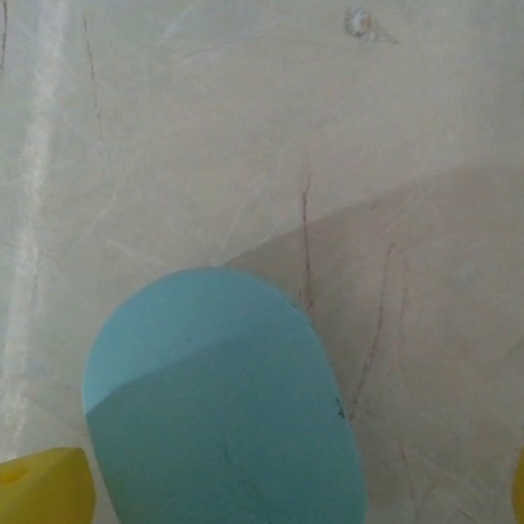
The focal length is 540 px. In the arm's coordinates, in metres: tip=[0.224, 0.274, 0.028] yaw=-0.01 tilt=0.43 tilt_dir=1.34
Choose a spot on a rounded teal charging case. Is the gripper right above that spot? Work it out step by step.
Rounded teal charging case: pixel (225, 450)
Spot straight below the gripper: (302, 477)
Gap right in the image ≈ -0.012 m
Gap up in the image ≈ 0.007 m
Image right, in the arm's axes = (cos(yaw), sin(yaw)) = (cos(-0.01), sin(-0.01)) = (1.000, -0.010)
Image up, in the arm's axes = (-sin(yaw), cos(yaw)) = (0.010, 1.000)
Move = gap right × image right + gap up × image up = -0.012 × (1.000, -0.010) + 0.007 × (0.010, 1.000) = (-0.012, 0.007) m
New position = tip + move = (0.224, 0.274) + (-0.012, 0.007) = (0.212, 0.281) m
Distance to move = √((-0.012)² + 0.007²) = 0.014 m
Lined up (within 0.02 m)? 0.014 < 0.02, so yes
